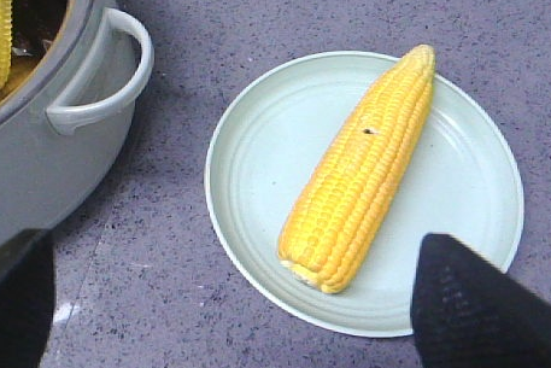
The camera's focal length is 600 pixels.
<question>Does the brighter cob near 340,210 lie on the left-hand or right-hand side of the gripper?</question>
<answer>right</answer>
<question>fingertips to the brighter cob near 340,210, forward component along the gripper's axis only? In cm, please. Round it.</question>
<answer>20 cm</answer>
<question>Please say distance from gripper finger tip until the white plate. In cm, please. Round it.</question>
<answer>31 cm</answer>
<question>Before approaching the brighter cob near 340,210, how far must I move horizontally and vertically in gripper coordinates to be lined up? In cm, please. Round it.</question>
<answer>right 6 cm, then down 10 cm</answer>
